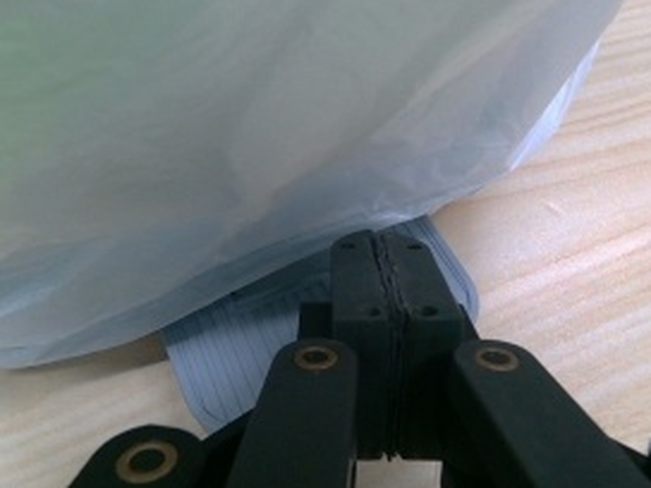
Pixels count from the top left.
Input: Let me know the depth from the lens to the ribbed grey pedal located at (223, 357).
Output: 0.101m
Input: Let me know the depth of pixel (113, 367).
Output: 0.121m
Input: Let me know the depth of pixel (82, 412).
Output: 0.114m
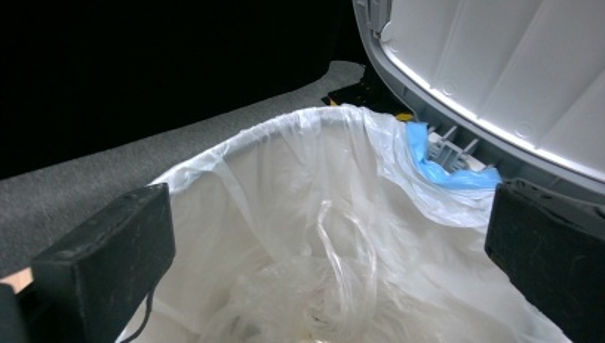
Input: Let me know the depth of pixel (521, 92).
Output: 0.156m
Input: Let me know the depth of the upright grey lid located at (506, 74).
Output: 0.156m
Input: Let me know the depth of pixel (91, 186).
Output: 1.114m
